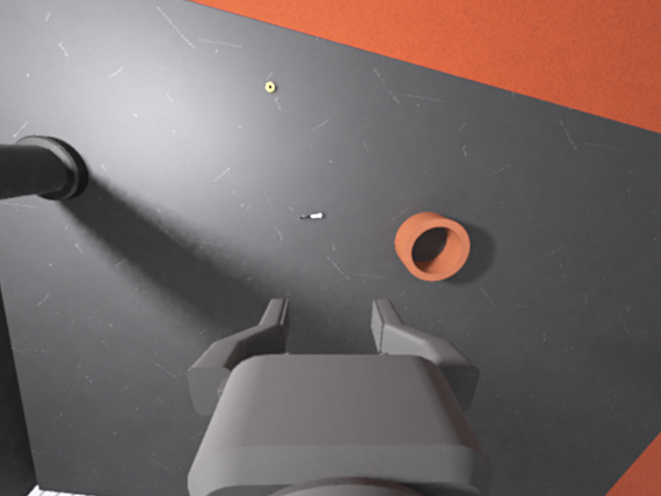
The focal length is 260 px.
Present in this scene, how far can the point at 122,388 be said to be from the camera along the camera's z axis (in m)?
0.522

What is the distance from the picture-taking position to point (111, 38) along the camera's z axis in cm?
32.8

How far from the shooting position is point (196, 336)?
48.5cm

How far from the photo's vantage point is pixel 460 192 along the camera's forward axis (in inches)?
16.05

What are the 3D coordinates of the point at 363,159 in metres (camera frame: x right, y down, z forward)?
(0.050, -0.134, 0.387)

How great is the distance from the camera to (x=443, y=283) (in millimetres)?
461

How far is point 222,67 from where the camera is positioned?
0.342 meters

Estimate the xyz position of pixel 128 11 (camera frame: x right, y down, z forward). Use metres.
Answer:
(-0.255, -0.300, 0.318)

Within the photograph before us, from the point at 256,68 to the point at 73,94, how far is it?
25.4 centimetres

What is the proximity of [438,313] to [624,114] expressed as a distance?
134.5 cm

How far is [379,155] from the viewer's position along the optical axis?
0.386 metres

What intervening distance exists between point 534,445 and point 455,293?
1.530 feet

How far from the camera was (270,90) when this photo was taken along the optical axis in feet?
1.143

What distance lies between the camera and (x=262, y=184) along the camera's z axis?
395 mm

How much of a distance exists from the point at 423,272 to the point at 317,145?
0.822 ft

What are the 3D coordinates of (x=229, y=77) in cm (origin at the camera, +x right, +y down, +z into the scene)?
(-13.8, -23.3, 34.6)

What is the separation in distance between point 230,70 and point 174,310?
0.398 metres
